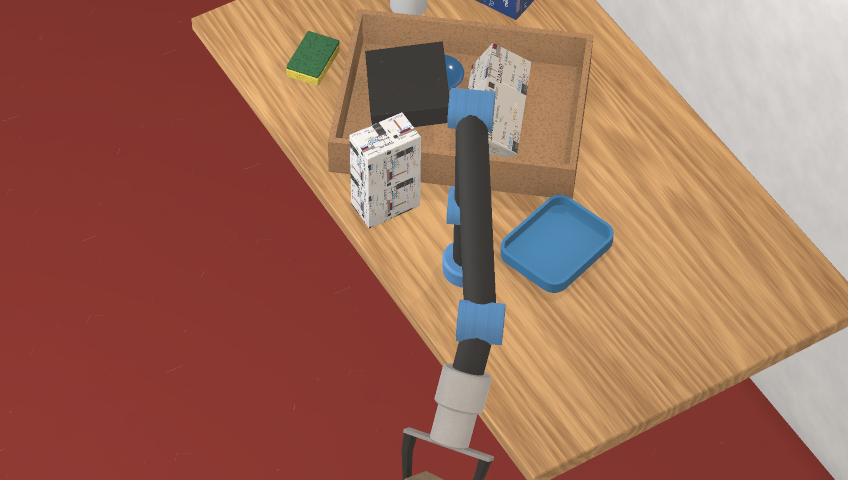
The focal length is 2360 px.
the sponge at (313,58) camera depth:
3.97 m
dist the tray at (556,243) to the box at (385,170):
0.30 m
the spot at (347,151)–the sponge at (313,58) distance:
0.24 m
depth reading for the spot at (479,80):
3.88 m
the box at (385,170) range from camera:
3.69 m
